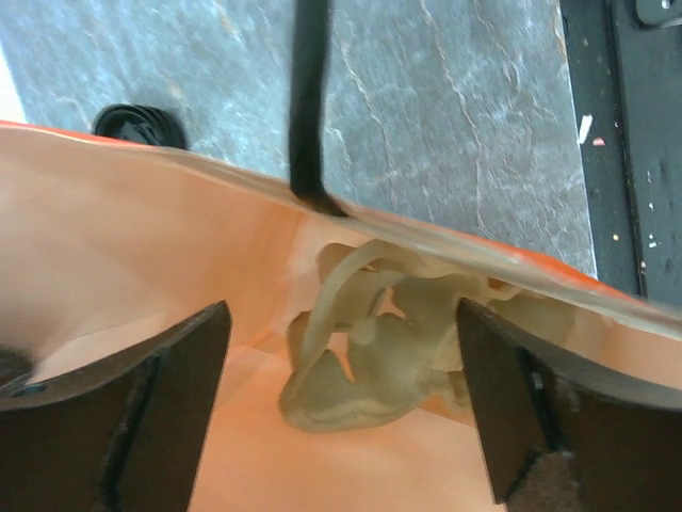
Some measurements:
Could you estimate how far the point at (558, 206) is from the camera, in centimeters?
29 centimeters.
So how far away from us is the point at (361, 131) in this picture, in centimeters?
35 centimeters.
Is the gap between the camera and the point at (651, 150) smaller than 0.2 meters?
No.
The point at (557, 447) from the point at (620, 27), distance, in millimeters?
279 millimeters.
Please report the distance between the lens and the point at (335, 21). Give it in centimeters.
34 centimeters.
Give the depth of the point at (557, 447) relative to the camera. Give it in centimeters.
8 centimeters.
